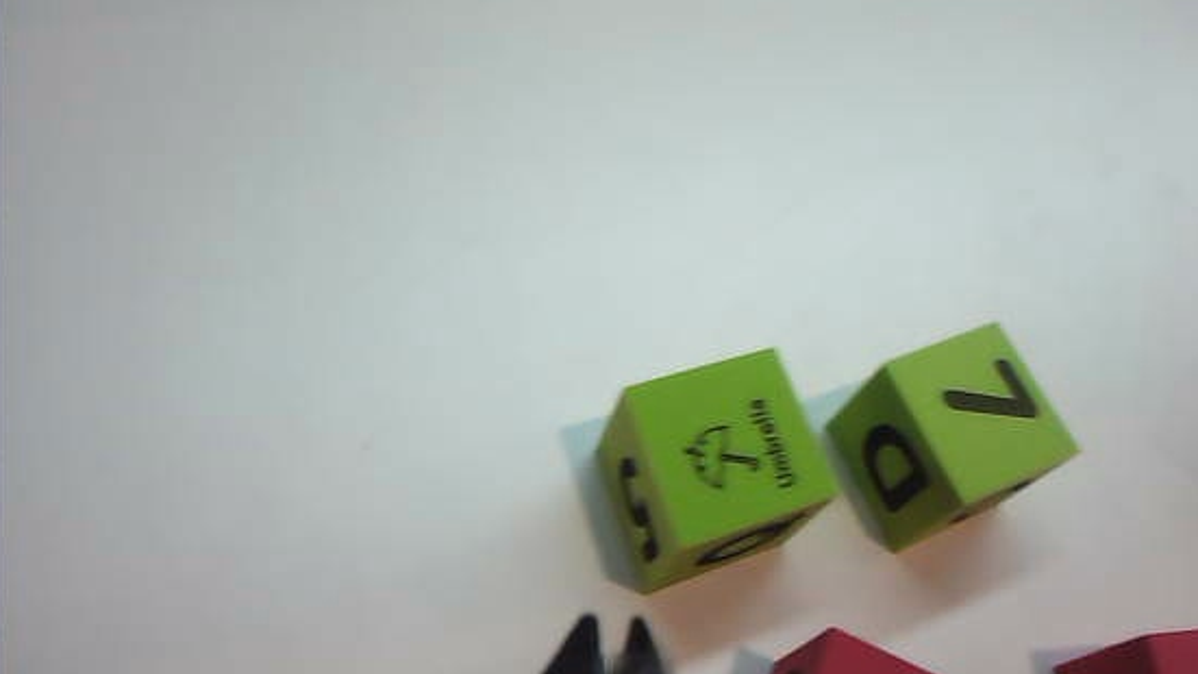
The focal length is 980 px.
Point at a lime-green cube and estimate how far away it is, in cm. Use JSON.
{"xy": [714, 464], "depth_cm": 28.4}
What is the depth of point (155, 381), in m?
0.305
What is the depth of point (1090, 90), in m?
0.497
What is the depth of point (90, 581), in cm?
27.3
